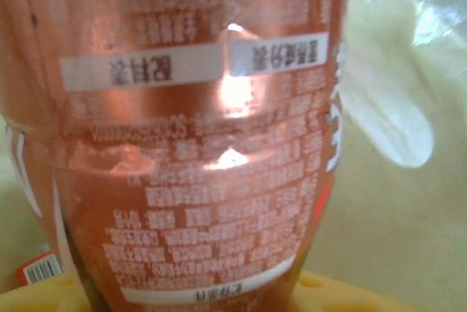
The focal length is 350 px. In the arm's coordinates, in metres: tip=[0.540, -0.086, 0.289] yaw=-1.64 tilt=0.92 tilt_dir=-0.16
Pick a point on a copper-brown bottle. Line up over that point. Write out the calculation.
Copper-brown bottle: at (196, 161)
Spot straight below the gripper: (190, 280)
Error right in the picture: about -0.006 m
Error up in the picture: about 0.011 m
Picture right, in the arm's axes = (cos(yaw), sin(yaw)) = (cos(-1.64), sin(-1.64)) = (-0.069, -0.998)
Picture up, in the arm's axes = (-sin(yaw), cos(yaw)) = (0.998, -0.069)
Move = error right * picture right + error up * picture up = -0.006 * (-0.069, -0.998) + 0.011 * (0.998, -0.069) = (0.011, 0.005) m
New position = tip + move = (0.540, -0.086) + (0.011, 0.005) = (0.551, -0.081) m
Distance to move = sqrt(0.011^2 + 0.005^2) = 0.012 m
Lined up to begin with (within 0.02 m)? 0.012 < 0.02, so yes
